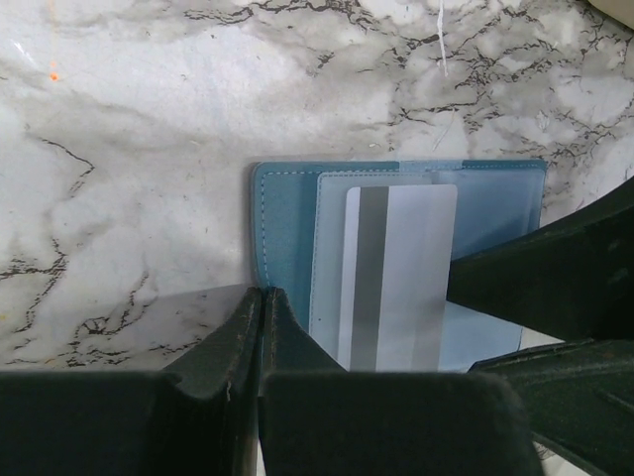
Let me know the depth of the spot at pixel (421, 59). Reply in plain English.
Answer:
That's 17.0 centimetres.
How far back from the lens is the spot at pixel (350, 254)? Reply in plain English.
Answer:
16.6 centimetres, roughly.
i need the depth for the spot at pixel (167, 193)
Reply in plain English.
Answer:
Maybe 12.8 centimetres.
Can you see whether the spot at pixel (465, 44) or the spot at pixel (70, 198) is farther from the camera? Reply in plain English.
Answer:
It's the spot at pixel (465, 44).
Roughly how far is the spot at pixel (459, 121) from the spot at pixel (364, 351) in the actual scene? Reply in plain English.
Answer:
Best guess: 10.6 centimetres.
